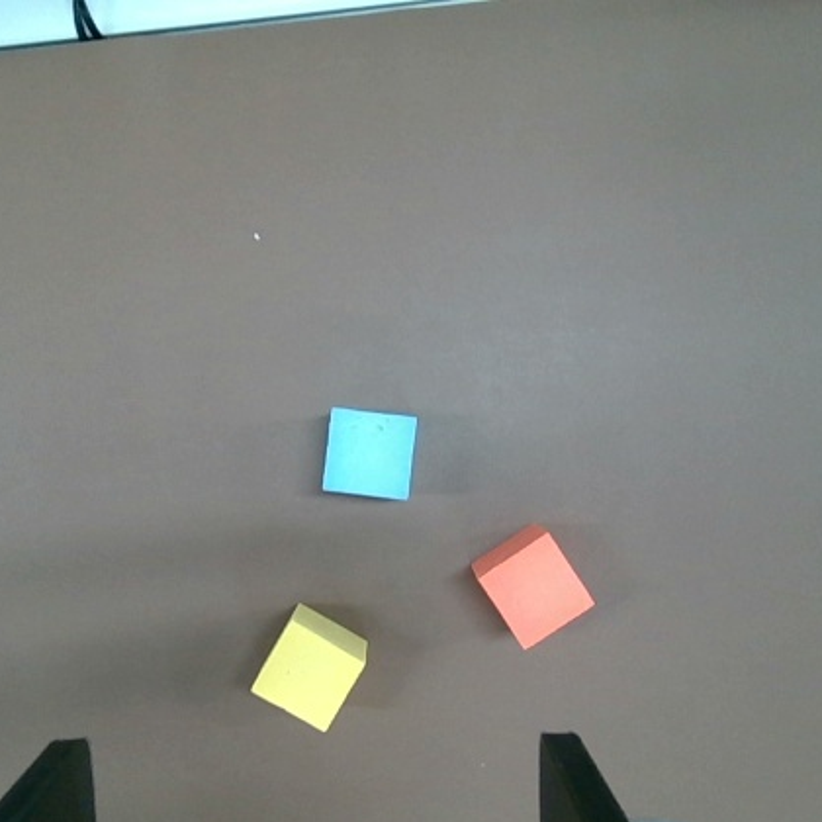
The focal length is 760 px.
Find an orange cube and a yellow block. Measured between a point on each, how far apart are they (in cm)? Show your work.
Orange cube: at (525, 576), depth ~ 54.4 cm
Yellow block: at (316, 660), depth ~ 54.0 cm
Gap across the image ~ 16.1 cm
Depth gap = 54.4 - 54.0 = 0.4 cm
Total distance = sqrt(gap across the image**2 + depth gap**2) = sqrt(16.1**2 + 0.4**2) = 16.1 cm
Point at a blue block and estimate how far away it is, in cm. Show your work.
Pixel: (368, 460)
Edge pixels: (328, 449), (412, 458)
Size in the image = sqrt((412 - 328)**2 + (458 - 449)**2) = 84 px
Physical size ~ 5.9 cm
Distance = focal length * physical size / size in the image = 760 * 5.9 / 84 = 53.4 cm
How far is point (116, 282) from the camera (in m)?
0.588
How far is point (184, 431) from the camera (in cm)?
59.3
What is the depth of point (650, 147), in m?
0.578
